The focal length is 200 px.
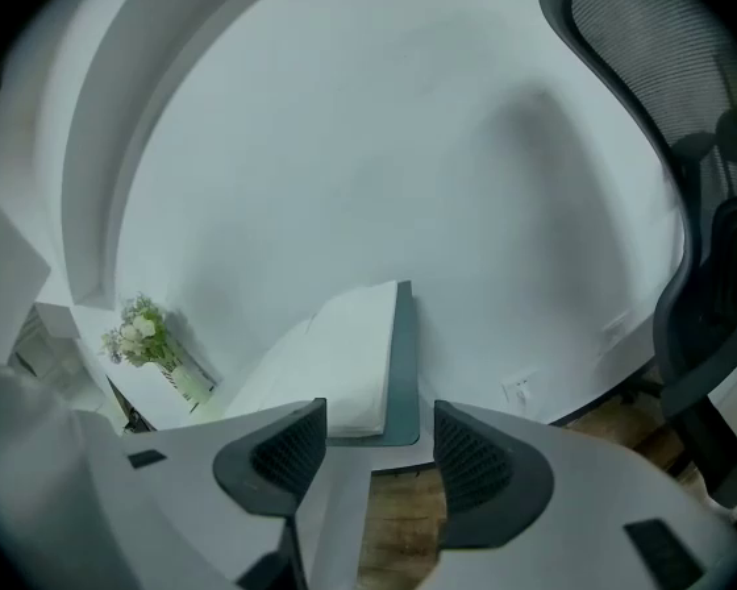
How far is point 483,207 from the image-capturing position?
0.243 m

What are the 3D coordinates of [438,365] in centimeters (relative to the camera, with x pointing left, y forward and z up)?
(-13.9, 36.6, -13.9)

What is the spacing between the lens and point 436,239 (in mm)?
273

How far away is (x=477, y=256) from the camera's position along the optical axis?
27.4 cm

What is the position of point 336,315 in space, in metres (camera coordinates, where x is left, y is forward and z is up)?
(0.044, 0.266, -0.028)

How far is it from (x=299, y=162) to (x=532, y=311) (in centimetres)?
45.2

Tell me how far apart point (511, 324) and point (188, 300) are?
0.715 m

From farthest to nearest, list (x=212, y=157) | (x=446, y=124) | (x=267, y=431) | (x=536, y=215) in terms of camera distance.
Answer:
(x=212, y=157)
(x=536, y=215)
(x=446, y=124)
(x=267, y=431)

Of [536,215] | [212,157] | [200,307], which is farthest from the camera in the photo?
[200,307]

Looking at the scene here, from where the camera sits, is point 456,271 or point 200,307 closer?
point 456,271

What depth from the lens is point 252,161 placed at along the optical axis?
0.838ft

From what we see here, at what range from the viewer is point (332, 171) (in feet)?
0.829

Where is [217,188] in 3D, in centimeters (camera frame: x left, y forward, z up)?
(26.3, 27.9, 18.7)

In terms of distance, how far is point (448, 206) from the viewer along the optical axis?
25.2cm

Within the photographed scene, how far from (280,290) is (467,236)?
1.058 feet

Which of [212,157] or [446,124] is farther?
[212,157]

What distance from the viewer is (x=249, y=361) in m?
0.449

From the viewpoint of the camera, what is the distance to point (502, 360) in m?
0.344

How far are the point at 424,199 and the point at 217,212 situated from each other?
351mm

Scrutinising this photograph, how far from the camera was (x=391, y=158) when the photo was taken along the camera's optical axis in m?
0.236

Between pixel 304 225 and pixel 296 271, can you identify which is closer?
pixel 304 225

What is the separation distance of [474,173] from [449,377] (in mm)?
369

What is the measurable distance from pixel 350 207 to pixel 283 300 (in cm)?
20.7
